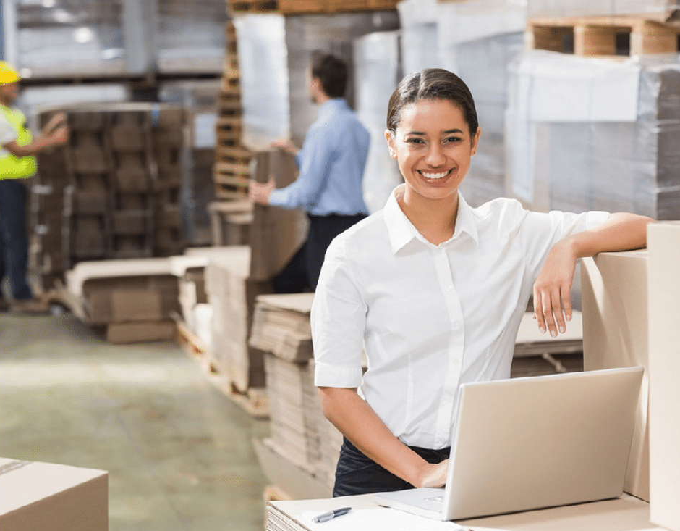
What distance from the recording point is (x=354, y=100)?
599 cm

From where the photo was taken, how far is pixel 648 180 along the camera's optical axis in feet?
9.61

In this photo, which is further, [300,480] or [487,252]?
[300,480]

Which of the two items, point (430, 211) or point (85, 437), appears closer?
point (430, 211)

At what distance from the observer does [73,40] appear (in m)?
9.66

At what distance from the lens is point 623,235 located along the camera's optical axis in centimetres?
185

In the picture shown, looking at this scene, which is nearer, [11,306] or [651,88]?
[651,88]

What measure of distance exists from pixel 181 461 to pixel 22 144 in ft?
15.4

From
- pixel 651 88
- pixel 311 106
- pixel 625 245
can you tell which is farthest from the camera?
pixel 311 106

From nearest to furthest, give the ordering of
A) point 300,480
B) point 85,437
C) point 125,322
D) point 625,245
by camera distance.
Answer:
point 625,245
point 300,480
point 85,437
point 125,322

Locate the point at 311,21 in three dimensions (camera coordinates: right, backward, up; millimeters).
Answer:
(-174, -5964, 1487)

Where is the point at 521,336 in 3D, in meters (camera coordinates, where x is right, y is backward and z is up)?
(0.55, -2.98, -0.22)

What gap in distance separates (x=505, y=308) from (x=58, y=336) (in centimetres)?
615

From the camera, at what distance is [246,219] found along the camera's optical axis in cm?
738

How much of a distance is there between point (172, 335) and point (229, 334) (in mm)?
1882

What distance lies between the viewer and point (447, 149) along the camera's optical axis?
5.92ft

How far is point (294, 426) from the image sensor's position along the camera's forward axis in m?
3.70

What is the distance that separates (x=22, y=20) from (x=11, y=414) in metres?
5.36

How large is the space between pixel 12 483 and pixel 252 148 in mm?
4933

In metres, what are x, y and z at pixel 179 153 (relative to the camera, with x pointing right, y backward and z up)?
(-1.39, -8.50, 0.97)

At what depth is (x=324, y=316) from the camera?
1879 mm

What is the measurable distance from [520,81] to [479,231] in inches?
69.3

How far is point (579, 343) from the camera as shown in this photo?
2.99 metres
